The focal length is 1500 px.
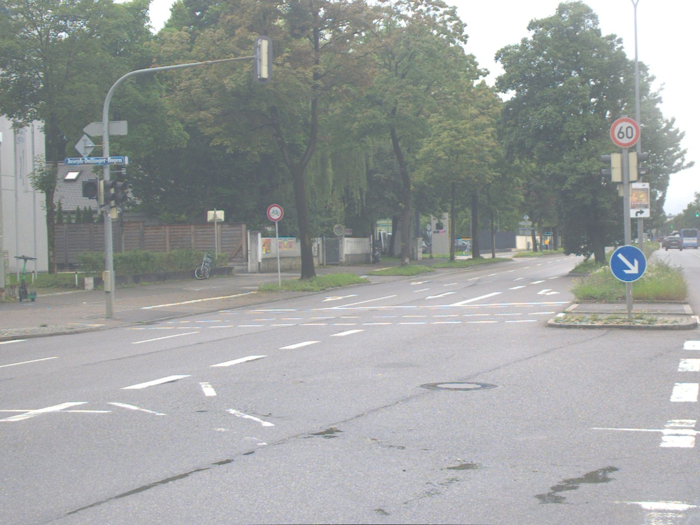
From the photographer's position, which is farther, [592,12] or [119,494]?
[592,12]

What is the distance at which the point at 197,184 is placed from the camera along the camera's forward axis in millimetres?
69875

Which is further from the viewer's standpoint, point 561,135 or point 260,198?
point 260,198

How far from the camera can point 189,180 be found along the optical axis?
69.9 m

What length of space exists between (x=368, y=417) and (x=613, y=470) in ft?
10.7

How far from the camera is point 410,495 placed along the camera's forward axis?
29.5ft

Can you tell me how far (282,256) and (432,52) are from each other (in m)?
12.0

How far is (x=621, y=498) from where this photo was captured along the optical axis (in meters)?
8.75

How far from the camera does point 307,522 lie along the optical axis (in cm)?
804

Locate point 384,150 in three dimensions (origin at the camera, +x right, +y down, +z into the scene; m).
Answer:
(1.81, -5.84, 78.60)

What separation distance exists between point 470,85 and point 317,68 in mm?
24875

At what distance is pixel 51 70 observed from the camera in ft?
166

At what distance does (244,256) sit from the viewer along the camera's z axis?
69818 mm

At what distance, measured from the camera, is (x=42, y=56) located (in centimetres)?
5022

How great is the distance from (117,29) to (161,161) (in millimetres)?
19386

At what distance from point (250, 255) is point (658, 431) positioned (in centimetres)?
5867

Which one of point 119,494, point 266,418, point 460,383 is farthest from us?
point 460,383

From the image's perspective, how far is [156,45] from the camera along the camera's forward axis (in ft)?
191

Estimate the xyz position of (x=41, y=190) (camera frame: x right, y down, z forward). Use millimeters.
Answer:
(-11504, -2663, 55953)

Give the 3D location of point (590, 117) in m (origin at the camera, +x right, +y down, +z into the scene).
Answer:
(9.59, -5.73, 59.67)

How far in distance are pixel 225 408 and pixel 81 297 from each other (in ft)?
99.7

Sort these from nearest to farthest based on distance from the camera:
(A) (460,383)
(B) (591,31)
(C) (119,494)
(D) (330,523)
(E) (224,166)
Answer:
(D) (330,523) → (C) (119,494) → (A) (460,383) → (B) (591,31) → (E) (224,166)

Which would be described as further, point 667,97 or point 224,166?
point 224,166
